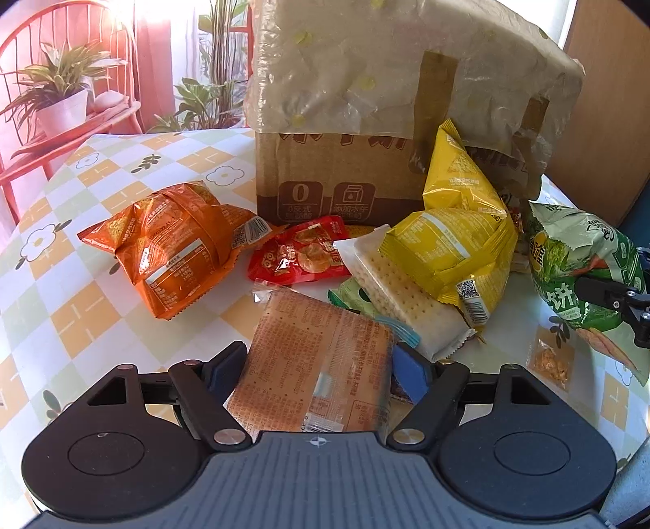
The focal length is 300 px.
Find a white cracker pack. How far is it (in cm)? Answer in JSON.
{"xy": [402, 293], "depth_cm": 18.6}
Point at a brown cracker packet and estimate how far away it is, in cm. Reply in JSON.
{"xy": [321, 362], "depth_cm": 13.7}
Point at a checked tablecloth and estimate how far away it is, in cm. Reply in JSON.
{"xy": [81, 309], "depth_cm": 18.5}
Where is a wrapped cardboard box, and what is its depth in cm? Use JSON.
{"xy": [335, 188], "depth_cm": 23.5}
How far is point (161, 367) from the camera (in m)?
0.171
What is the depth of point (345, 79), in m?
0.164
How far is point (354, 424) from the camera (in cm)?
11.9
